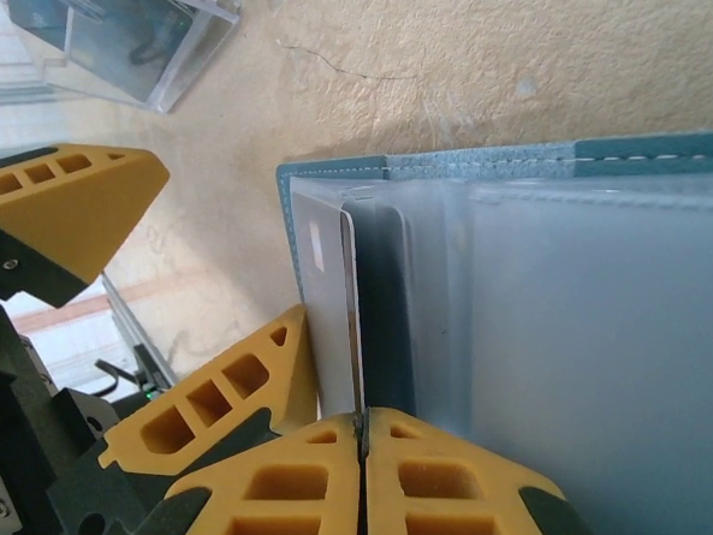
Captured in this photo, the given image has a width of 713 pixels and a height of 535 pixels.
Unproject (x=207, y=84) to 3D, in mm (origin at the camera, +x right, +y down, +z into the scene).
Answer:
(-56, -68, 176)

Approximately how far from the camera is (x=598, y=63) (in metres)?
0.06

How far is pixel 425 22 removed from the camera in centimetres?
8.6

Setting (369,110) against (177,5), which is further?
(177,5)

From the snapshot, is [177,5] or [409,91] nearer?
[409,91]

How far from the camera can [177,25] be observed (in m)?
0.15

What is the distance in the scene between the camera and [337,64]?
11.1 cm

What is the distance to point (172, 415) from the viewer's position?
120 mm

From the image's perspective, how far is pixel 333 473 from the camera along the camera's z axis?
2.67 inches

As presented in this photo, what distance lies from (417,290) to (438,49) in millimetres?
45

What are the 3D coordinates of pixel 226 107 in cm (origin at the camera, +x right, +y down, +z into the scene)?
(-4.6, -5.7, 16.8)

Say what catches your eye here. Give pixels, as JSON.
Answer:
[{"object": "card", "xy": [330, 313]}]

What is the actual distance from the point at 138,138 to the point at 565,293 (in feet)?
0.92

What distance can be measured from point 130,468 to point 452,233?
0.09 meters

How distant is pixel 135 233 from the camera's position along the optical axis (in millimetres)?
381

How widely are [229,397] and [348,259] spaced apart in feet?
0.18

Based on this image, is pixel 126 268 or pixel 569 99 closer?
pixel 569 99

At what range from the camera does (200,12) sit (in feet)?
0.47
